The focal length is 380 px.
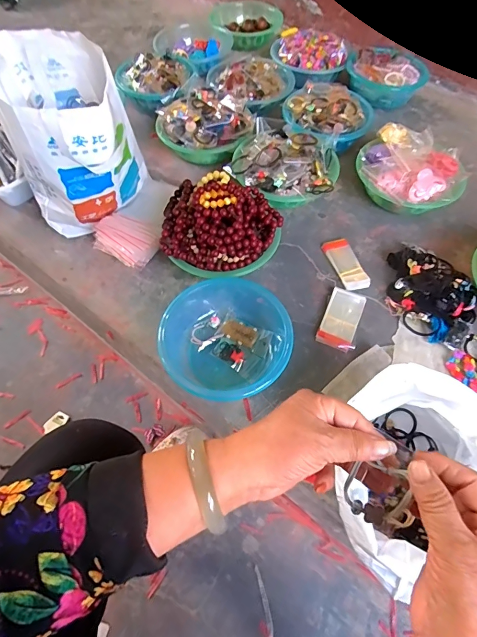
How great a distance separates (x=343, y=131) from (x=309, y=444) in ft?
2.867

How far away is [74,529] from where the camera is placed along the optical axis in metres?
0.255

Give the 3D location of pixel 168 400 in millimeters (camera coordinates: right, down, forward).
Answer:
(-157, 184, 851)

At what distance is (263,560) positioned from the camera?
2.305 feet

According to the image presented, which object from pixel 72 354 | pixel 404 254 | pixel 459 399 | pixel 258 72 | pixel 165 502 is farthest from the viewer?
pixel 258 72

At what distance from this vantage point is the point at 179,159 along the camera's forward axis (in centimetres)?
97.2

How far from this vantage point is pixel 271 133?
0.907m

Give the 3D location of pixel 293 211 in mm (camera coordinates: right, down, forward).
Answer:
(129, -250, 885)

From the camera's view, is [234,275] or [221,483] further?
[234,275]

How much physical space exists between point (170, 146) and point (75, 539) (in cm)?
89.8

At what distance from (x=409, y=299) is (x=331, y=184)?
0.298 meters

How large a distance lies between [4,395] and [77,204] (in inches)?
18.47

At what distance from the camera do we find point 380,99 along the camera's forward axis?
41.95 inches

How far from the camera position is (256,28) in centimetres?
127.8

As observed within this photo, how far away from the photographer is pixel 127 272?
0.799m

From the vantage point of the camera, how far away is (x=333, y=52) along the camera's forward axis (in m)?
1.085

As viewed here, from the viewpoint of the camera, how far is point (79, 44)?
67.6 centimetres

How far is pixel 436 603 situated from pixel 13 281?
1113 millimetres

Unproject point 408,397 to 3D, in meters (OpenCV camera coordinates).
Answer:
(0.255, 0.119, 0.568)

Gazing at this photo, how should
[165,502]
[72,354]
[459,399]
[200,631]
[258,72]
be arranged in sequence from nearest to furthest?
[165,502], [459,399], [200,631], [72,354], [258,72]

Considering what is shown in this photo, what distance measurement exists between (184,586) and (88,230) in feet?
2.417

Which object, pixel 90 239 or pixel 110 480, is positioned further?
pixel 90 239

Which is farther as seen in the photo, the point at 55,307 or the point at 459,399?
the point at 55,307
